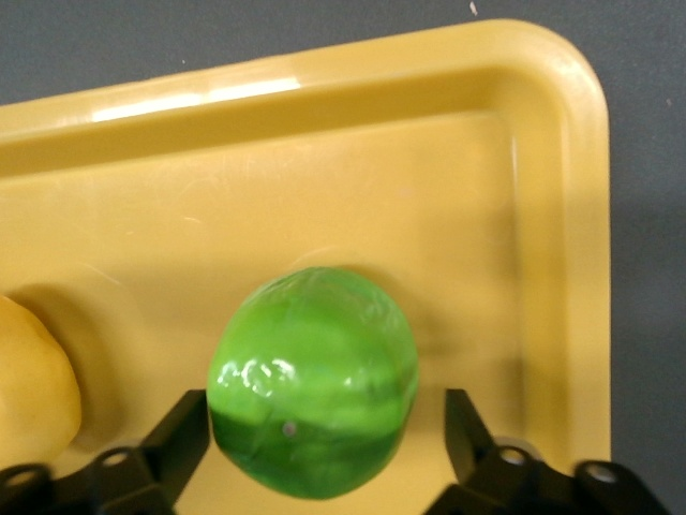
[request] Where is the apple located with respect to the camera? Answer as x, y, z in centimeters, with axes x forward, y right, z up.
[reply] (12.2, -0.9, -3.6)
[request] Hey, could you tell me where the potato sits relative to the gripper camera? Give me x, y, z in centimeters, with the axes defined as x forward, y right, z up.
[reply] (17.6, -13.4, -5.5)
